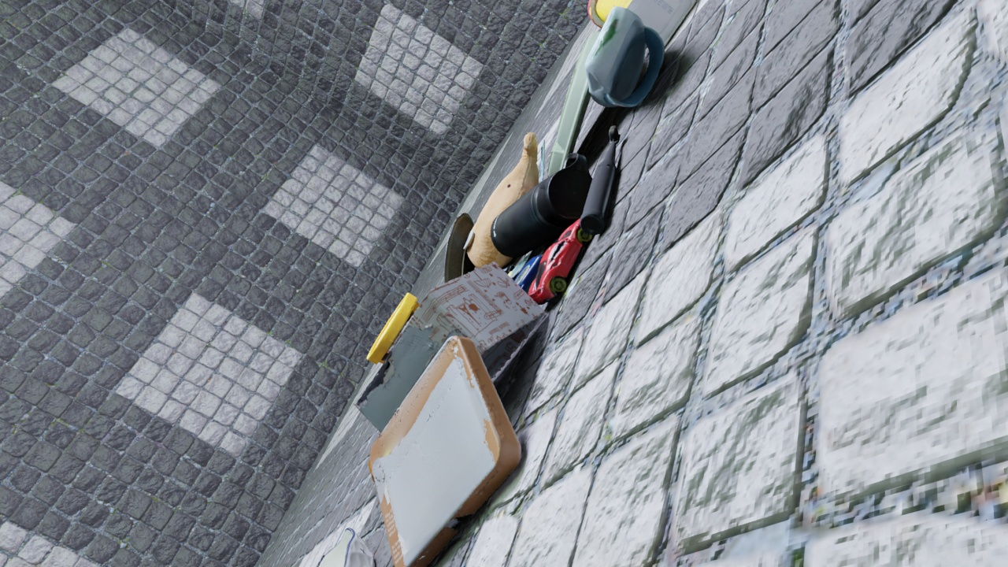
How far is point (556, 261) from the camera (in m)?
0.731
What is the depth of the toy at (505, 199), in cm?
109.6
